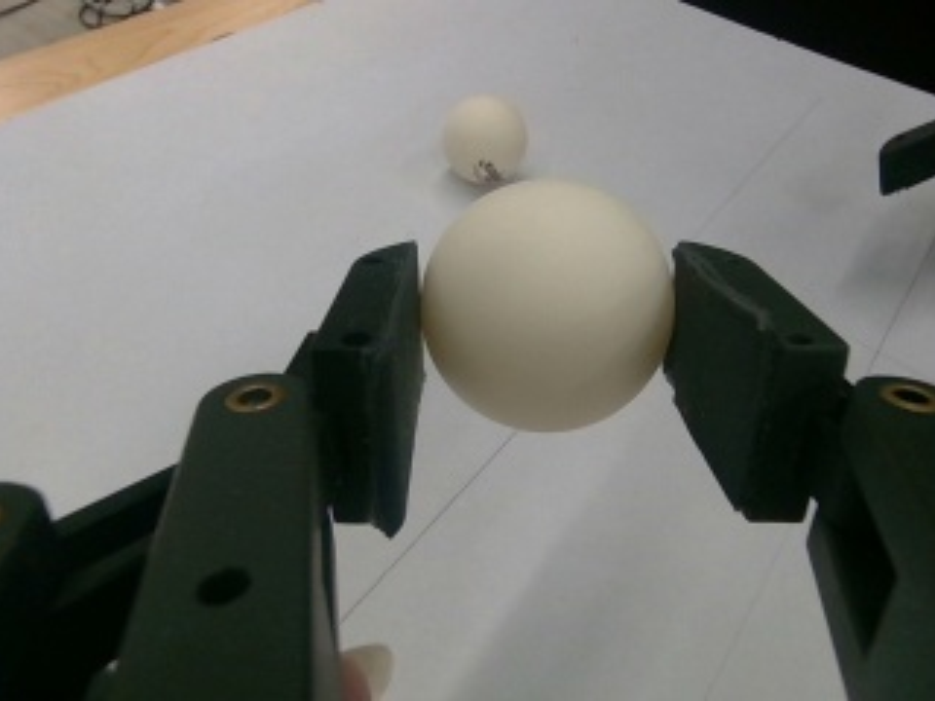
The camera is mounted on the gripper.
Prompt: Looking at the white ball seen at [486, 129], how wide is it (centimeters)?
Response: 3.6 cm.

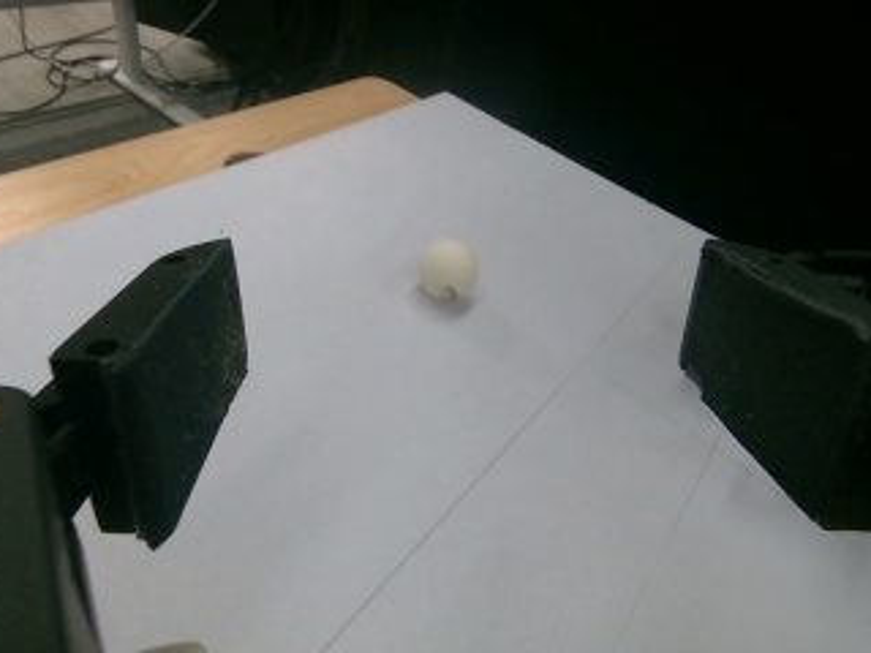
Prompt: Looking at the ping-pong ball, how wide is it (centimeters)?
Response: 3.6 cm.

